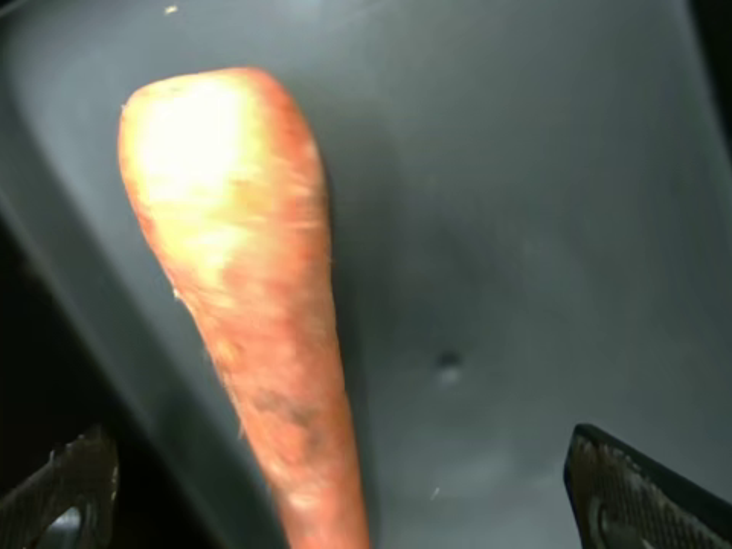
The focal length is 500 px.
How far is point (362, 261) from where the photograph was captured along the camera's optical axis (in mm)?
127

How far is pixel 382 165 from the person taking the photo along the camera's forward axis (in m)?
0.12

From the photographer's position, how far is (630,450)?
0.08 m

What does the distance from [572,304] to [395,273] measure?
0.158 feet

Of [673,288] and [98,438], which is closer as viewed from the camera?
[98,438]

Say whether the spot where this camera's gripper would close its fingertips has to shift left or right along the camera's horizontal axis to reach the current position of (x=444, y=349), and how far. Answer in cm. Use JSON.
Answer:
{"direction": "right", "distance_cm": 2.6}

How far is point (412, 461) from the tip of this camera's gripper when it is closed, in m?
0.05

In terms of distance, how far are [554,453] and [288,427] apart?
0.08 meters

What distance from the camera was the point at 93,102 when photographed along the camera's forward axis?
11.5 centimetres

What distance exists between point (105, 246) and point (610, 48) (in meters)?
0.13

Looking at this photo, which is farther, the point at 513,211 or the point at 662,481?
the point at 513,211

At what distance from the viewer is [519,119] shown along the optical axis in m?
0.12

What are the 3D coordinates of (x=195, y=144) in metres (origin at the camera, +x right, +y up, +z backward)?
(-0.030, 0.023, -0.086)

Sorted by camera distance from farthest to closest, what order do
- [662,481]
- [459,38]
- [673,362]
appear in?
[673,362] → [459,38] → [662,481]

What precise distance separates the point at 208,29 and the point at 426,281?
8.0cm

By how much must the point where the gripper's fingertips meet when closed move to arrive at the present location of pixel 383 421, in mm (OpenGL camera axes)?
(10, -7, -43)

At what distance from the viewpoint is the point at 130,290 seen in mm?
126

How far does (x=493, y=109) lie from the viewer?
121 millimetres

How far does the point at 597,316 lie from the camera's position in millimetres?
134

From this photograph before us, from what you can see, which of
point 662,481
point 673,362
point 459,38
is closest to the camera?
point 662,481

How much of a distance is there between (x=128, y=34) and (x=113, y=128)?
0.02 m

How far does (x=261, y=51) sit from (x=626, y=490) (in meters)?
0.11

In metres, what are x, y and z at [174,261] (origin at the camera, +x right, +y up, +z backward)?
(-0.037, 0.002, -0.094)

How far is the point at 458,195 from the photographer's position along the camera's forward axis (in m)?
0.12

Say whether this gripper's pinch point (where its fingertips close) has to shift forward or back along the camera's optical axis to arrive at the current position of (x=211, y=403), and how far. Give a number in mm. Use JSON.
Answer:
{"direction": "forward", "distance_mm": 39}

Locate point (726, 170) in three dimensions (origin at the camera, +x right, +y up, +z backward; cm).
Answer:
(9.1, 2.6, -12.8)
